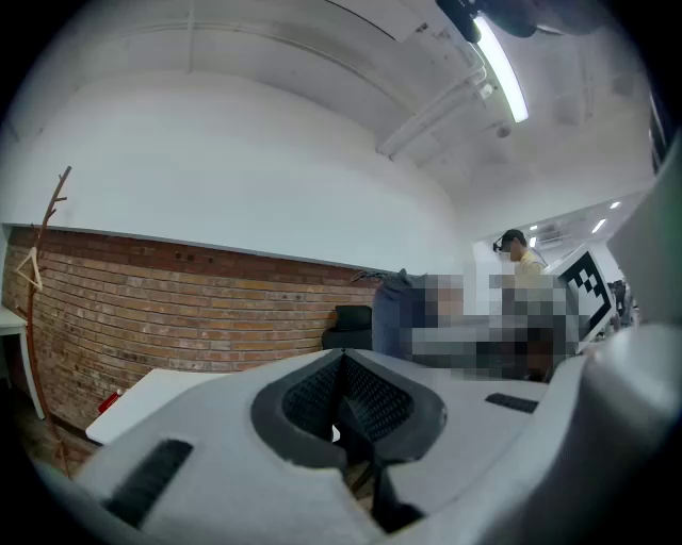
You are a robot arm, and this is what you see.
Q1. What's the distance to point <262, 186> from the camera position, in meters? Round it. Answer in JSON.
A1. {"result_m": 0.8}

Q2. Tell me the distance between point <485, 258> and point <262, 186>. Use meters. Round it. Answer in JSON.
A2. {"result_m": 3.5}

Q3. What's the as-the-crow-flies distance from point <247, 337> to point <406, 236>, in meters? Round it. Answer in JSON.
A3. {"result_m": 1.5}

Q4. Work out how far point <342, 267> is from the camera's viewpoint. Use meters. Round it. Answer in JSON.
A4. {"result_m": 1.2}

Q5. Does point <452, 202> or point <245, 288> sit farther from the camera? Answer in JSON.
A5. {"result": "point <452, 202>"}

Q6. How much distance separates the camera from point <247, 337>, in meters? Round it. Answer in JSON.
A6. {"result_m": 0.8}

